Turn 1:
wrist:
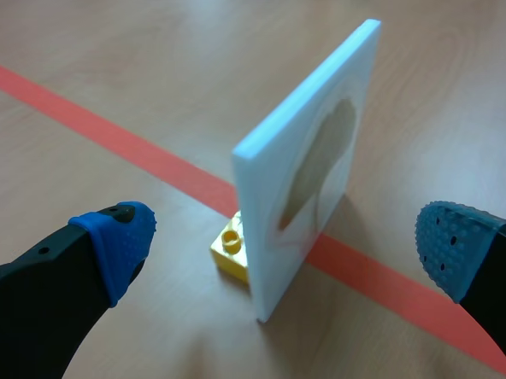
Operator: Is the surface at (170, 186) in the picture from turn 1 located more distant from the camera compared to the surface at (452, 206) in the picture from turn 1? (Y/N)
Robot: Y.
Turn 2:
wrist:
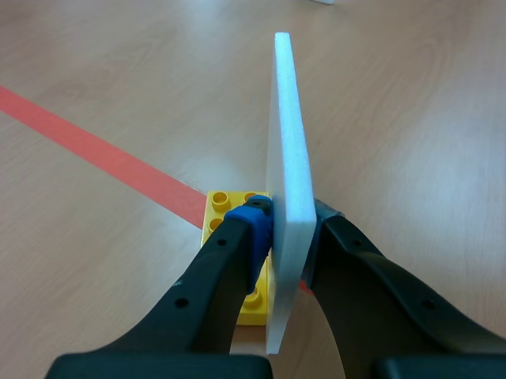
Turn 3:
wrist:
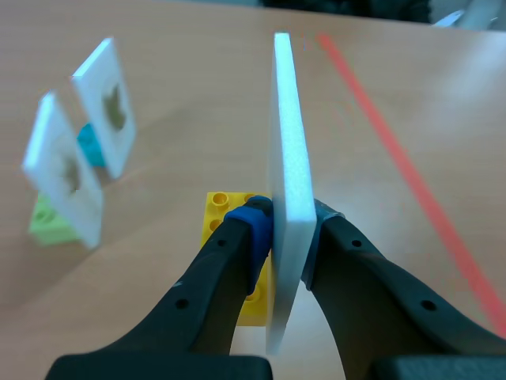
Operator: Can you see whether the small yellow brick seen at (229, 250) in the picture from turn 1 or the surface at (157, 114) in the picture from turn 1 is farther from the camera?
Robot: The surface at (157, 114) in the picture from turn 1, I'd say.
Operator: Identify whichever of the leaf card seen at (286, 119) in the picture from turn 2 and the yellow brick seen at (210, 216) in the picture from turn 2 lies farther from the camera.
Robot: It would be the yellow brick.
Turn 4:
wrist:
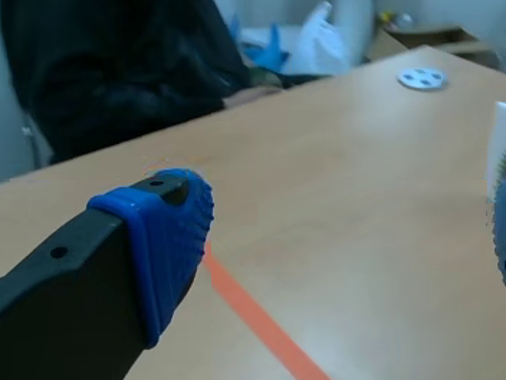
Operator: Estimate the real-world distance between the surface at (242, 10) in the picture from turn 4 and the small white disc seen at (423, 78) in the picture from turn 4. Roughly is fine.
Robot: About 145 centimeters.
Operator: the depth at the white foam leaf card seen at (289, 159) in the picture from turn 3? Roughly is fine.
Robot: The white foam leaf card seen at (289, 159) in the picture from turn 3 sits about 9 centimeters away.
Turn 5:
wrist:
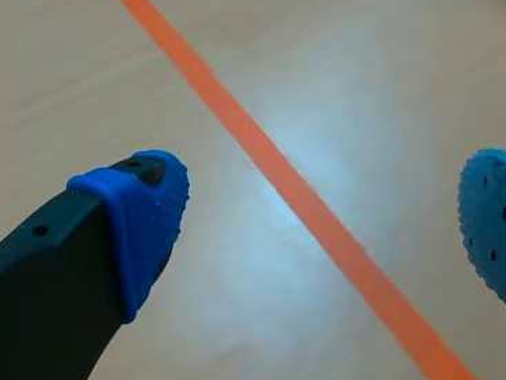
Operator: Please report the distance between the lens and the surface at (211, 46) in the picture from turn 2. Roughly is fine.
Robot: Maybe 27 centimeters.
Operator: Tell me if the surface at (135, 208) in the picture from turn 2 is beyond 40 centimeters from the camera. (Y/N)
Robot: N.
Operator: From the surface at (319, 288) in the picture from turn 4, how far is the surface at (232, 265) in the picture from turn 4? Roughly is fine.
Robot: Around 8 centimeters, point to point.
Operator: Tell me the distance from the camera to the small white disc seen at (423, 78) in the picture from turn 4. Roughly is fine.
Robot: Its depth is about 79 centimeters.
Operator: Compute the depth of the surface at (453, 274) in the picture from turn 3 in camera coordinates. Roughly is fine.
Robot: Approximately 24 centimeters.
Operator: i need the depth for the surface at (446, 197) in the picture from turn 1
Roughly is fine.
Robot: Maybe 18 centimeters.
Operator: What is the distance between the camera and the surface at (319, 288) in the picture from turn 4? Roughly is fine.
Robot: I'd say 47 centimeters.
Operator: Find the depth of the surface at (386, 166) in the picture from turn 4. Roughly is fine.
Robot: Estimated at 60 centimeters.
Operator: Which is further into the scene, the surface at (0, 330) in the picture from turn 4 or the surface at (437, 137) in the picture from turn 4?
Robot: Probably the surface at (437, 137) in the picture from turn 4.
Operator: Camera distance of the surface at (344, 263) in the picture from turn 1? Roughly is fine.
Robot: The camera is 16 centimeters from the surface at (344, 263) in the picture from turn 1.
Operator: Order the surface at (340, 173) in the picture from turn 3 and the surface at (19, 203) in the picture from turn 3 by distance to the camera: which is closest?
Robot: The surface at (19, 203) in the picture from turn 3 is nearer.
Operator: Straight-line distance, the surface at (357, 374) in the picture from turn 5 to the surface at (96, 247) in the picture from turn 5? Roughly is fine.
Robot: The distance is about 22 centimeters.
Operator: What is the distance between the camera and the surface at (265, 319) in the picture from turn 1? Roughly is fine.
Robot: Close to 15 centimeters.
